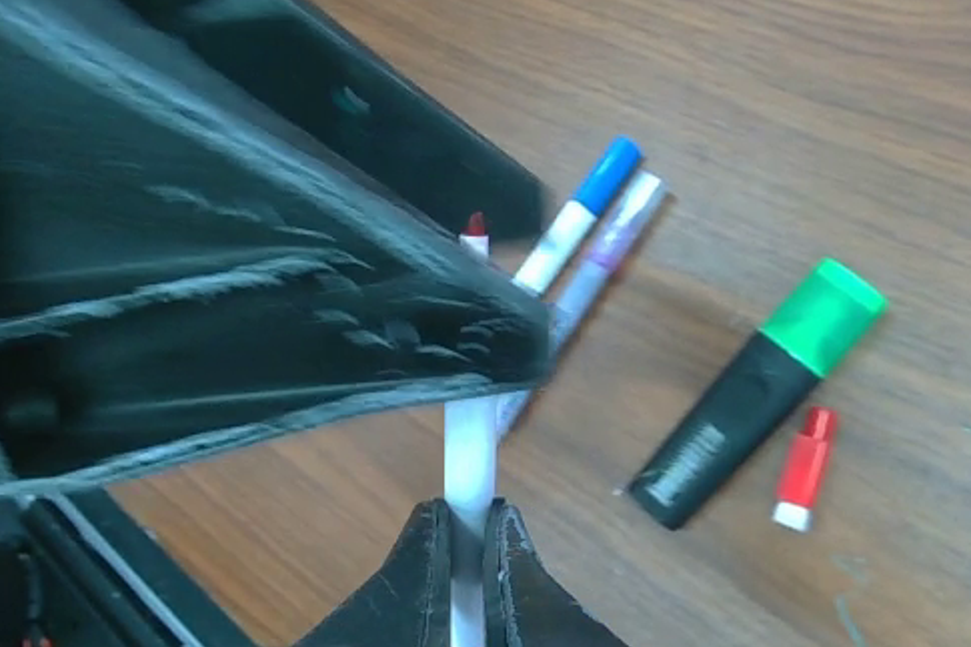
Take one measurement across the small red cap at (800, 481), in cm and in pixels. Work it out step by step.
Actual span ≈ 4.2 cm
Endpoints: (787, 528), (822, 407)
Apparent span = √((822 − 787)² + (528 − 407)²) = 126 px
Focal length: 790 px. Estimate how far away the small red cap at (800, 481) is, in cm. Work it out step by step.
Distance from the camera = focal length × actual span ÷ apparent span = 790 × 4.2 ÷ 126 = 26.3 cm
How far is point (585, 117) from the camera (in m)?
0.319
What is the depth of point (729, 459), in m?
0.270
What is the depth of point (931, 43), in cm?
26.4
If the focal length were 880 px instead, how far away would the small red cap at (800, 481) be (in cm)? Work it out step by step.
Distance from the camera = focal length × actual span ÷ apparent span = 880 × 4.2 ÷ 126 = 29.3 cm
